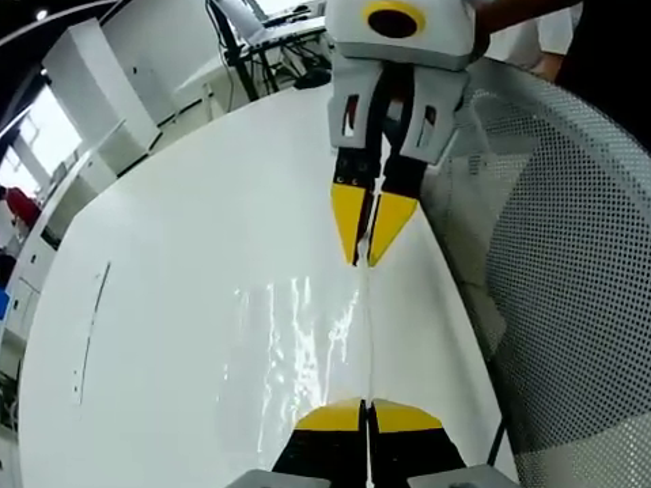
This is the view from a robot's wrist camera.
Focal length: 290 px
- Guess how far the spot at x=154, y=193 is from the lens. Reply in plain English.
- Around 0.589 m.
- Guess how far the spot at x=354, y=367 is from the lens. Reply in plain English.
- Around 0.225 m.
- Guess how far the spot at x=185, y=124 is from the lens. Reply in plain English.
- Around 3.408 m.
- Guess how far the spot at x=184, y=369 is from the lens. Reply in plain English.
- Around 0.277 m.
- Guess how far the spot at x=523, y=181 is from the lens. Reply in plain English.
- Around 0.196 m.
